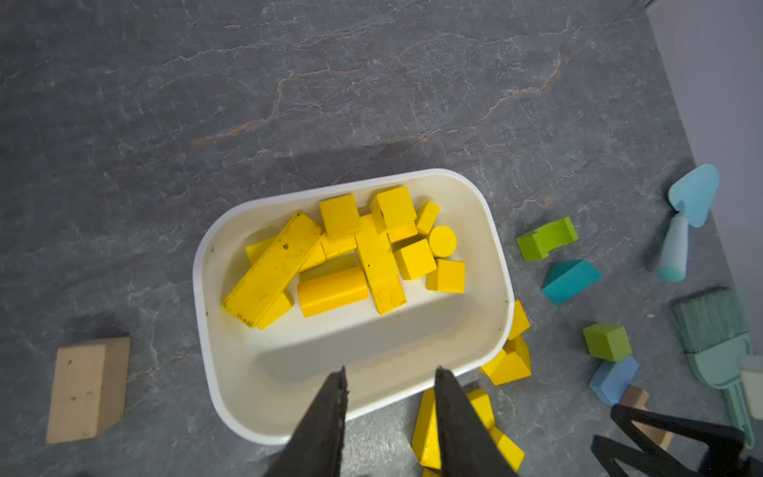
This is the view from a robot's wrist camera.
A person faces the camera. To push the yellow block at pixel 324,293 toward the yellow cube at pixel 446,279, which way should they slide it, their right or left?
left
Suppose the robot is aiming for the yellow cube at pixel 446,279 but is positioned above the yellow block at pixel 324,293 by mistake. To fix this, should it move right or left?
right
